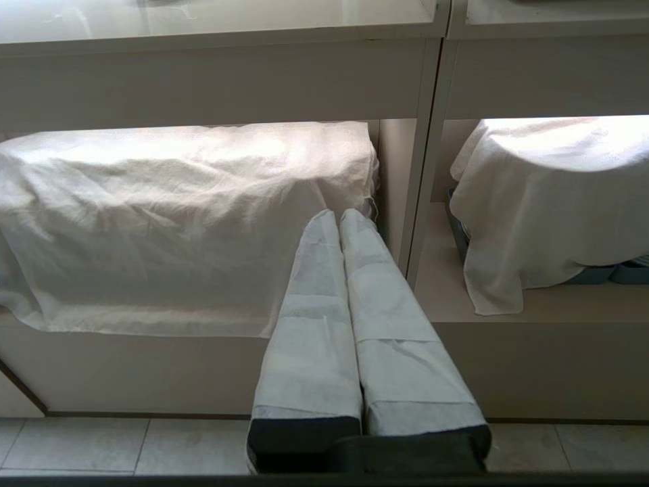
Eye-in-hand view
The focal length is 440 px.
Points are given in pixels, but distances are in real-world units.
[INFO] dist the spot at pixel (162, 464) to the spot at pixel (222, 270): 54.7 cm
[INFO] direct distance the spot at pixel (366, 193)–the spot at pixel (142, 383): 64.4 cm
[INFO] Distance (the spot at pixel (598, 256), the spot at pixel (600, 85)): 39.8 cm
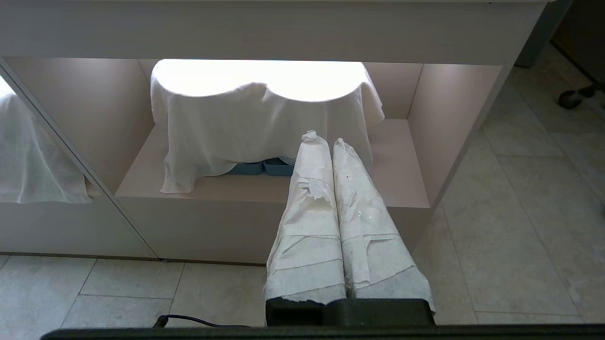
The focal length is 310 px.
[INFO] dist the spot at pixel (49, 202) to the spot at pixel (522, 262): 153.7 cm
[INFO] direct distance the spot at pixel (210, 242)–the spot at pixel (110, 282): 42.3 cm
[INFO] Distance (the spot at pixel (74, 318), the spot at pixel (464, 115)): 126.8 cm
